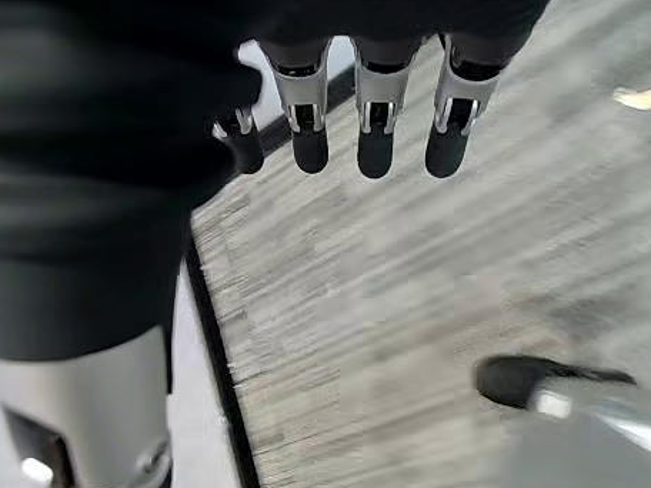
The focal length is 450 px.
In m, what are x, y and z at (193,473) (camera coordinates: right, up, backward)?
(-0.200, -0.347, -0.669)

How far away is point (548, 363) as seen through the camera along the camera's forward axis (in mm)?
587

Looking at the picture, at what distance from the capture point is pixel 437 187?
688mm

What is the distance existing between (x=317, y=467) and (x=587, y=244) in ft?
1.728

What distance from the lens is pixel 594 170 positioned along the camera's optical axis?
0.600 m

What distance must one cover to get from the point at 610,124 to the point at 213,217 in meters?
0.674

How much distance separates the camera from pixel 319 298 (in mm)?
757

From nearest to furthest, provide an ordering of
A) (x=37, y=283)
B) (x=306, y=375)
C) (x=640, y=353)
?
(x=37, y=283) < (x=640, y=353) < (x=306, y=375)

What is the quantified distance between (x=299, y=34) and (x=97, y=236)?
0.053 meters

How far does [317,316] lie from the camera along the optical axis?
753 millimetres

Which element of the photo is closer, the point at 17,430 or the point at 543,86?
the point at 17,430

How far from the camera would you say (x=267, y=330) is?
2.612 ft

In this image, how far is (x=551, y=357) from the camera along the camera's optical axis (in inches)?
23.18

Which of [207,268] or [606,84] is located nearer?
[606,84]

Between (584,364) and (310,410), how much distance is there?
16.40 inches

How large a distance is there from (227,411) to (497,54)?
76.4 cm

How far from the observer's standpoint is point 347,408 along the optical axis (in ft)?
2.305

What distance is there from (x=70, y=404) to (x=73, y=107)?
0.147ft

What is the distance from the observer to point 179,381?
72.2 centimetres

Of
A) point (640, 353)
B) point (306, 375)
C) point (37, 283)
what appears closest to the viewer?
point (37, 283)

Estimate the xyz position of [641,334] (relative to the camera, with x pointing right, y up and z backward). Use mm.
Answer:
(396, -114, -547)

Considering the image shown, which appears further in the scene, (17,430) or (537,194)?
(537,194)

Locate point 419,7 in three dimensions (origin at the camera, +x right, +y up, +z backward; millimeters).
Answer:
(16, 41, -80)
